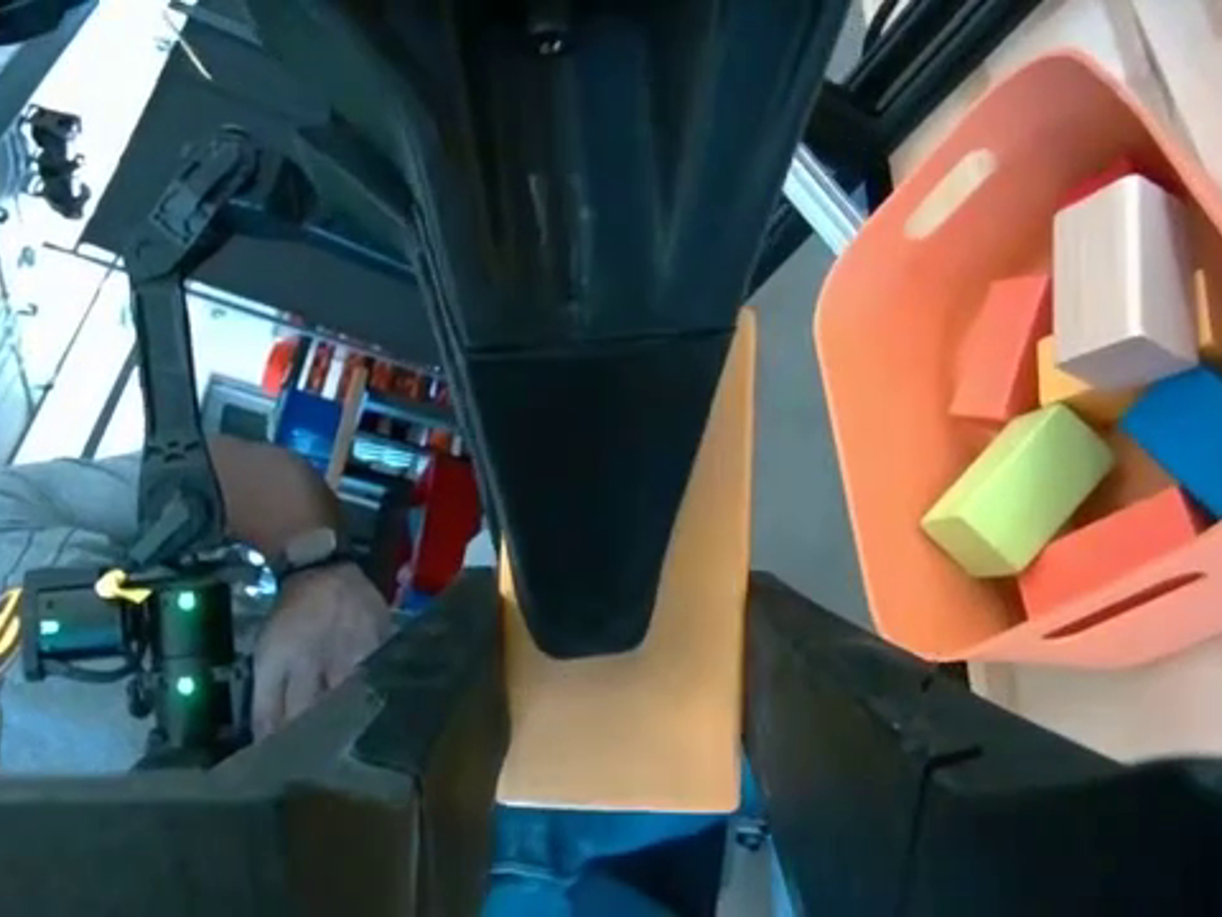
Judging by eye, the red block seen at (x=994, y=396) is 13 inches from the camera.
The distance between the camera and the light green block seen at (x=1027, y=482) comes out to 11 inches.
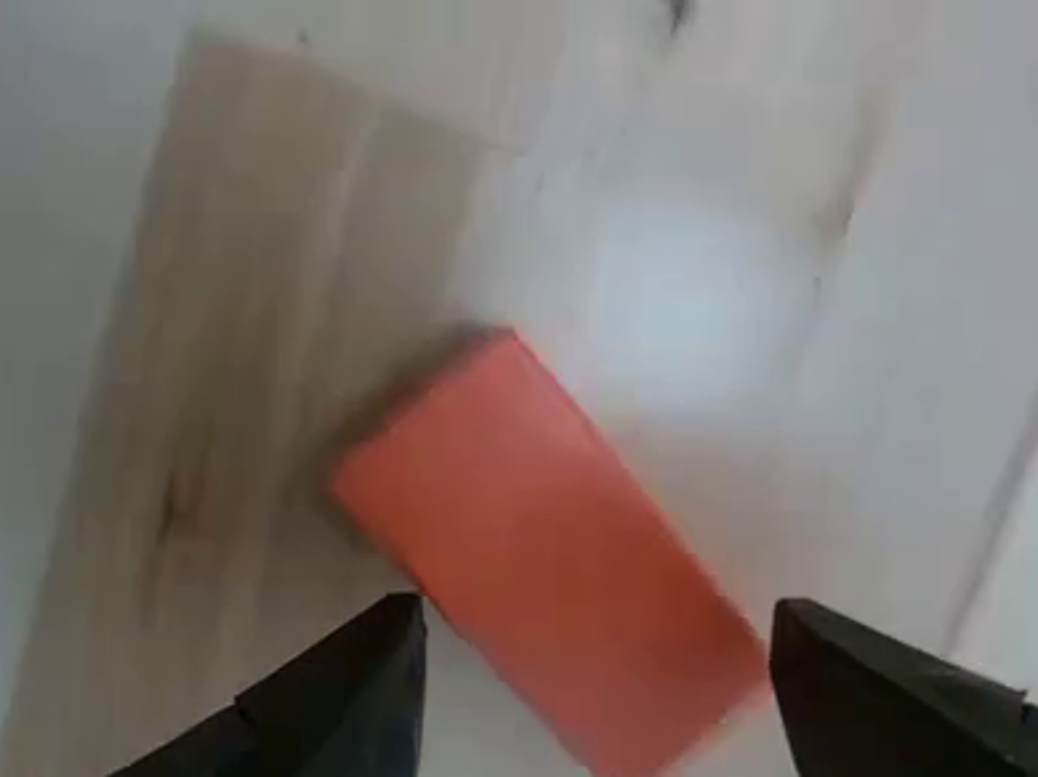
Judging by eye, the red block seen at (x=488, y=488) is 4 inches from the camera.
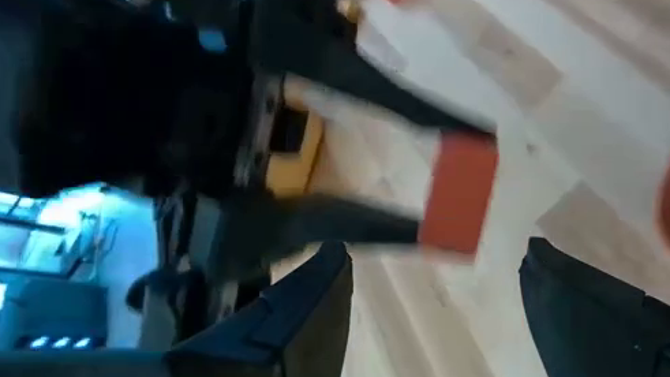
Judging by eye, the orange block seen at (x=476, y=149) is 5 inches from the camera.
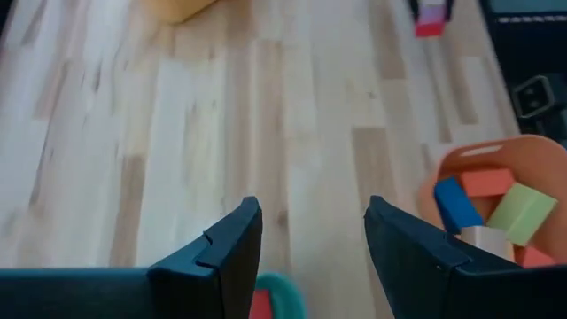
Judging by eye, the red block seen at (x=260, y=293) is 12 inches from the camera.
